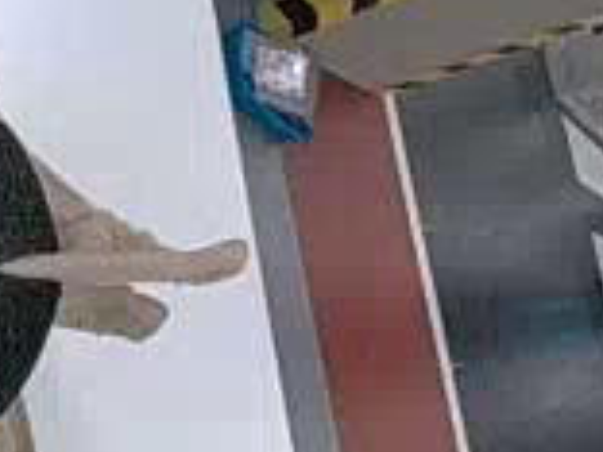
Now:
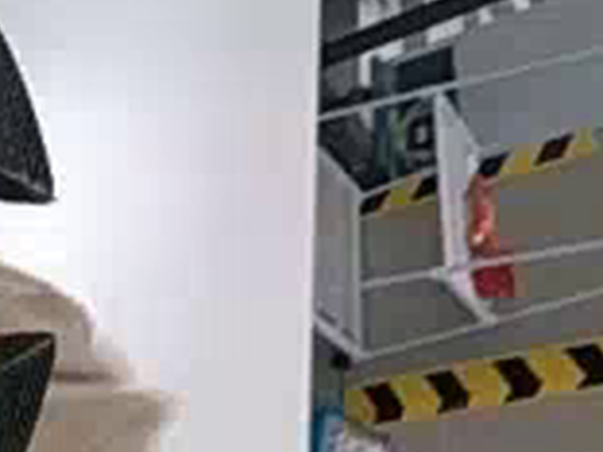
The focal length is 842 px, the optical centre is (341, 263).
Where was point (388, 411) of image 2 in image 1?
[303, 22]
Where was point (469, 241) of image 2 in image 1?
out of view
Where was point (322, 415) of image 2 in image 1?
[239, 30]
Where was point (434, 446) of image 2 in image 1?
[355, 55]
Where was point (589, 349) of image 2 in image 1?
out of view
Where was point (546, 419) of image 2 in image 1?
out of view
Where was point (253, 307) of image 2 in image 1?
out of view
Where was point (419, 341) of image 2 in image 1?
out of view
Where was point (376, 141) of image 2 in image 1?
out of view
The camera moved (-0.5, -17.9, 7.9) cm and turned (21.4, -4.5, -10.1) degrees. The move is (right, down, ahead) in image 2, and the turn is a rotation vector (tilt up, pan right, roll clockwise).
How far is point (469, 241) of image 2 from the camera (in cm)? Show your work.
Same point in image 1: out of view, so can't triangulate
Estimated depth ≈ 205.5 cm
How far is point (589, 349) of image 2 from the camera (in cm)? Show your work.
Same point in image 1: out of view, so can't triangulate
Estimated depth ≈ 204.2 cm
